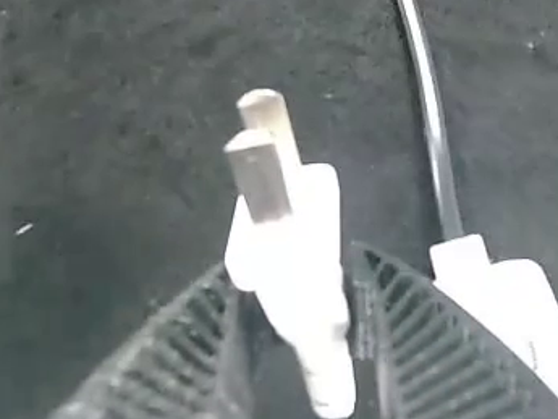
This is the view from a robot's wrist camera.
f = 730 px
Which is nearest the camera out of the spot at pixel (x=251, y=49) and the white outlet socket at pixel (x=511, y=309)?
The white outlet socket at pixel (x=511, y=309).
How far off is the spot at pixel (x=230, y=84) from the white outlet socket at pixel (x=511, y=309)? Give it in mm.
Approximately 77 millimeters.
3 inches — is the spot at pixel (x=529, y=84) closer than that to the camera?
No.
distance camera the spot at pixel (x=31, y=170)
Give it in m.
Approximately 0.160 meters.
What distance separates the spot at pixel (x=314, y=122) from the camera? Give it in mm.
Approximately 164 millimeters.
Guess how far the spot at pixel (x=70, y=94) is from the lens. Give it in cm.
Approximately 16.3 centimeters.
